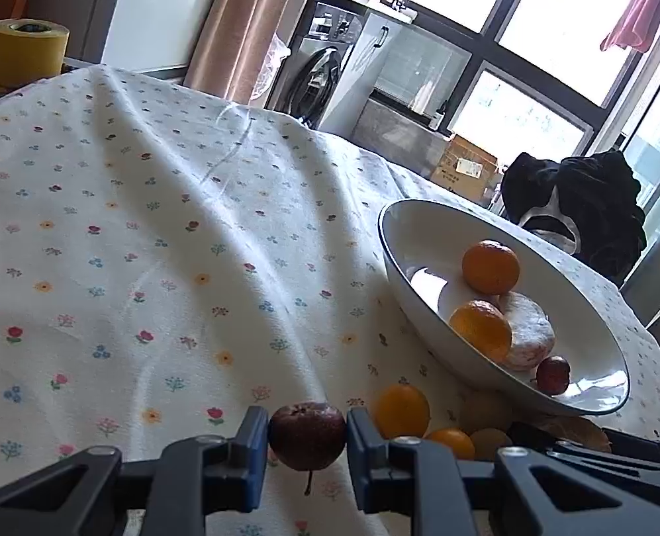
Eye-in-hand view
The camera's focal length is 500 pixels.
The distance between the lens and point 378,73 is 272.2 centimeters.
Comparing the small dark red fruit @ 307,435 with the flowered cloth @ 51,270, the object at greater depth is the flowered cloth.
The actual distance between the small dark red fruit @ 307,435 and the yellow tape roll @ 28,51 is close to 41.0 centimeters.
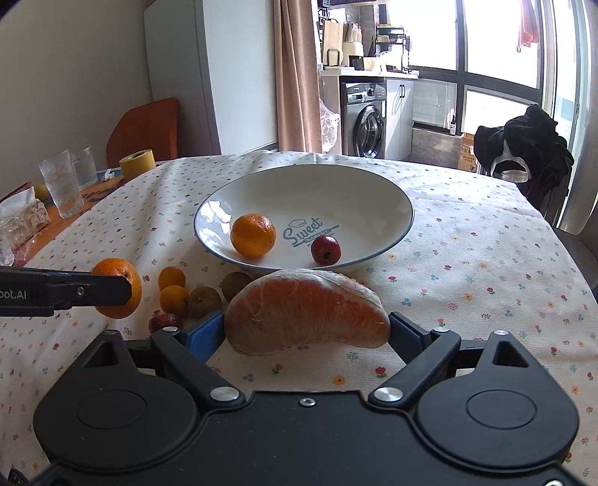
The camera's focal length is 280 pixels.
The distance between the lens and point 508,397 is 4.5 centimeters.
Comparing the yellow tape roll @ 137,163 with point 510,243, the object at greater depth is the yellow tape roll @ 137,163.
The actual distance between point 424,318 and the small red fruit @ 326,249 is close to 9.4 centimeters.
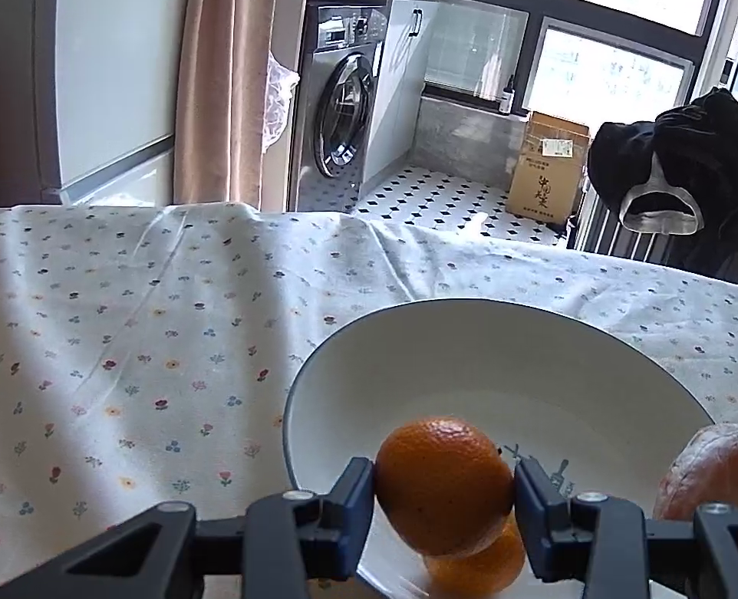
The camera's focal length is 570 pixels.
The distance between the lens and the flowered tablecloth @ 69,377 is 26.7 centimeters.
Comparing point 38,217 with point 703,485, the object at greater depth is point 38,217.
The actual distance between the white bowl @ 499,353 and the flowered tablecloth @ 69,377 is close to 23.1 centimeters.
